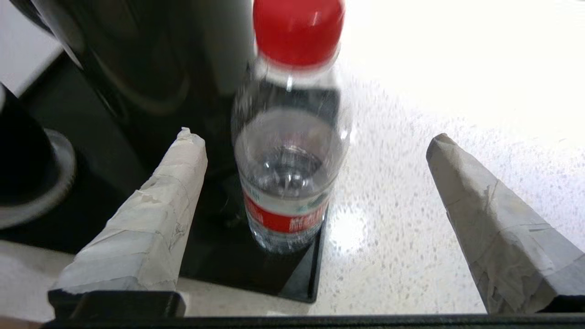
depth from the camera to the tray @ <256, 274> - 9.6 inches.
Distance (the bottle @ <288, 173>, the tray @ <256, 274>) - 5.2 inches.
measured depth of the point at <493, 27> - 17.6 inches.
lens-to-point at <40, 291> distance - 9.2 inches.
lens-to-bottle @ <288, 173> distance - 5.8 inches.
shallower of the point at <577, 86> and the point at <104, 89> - The point at <104, 89>.
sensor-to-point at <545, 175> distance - 12.1 inches.
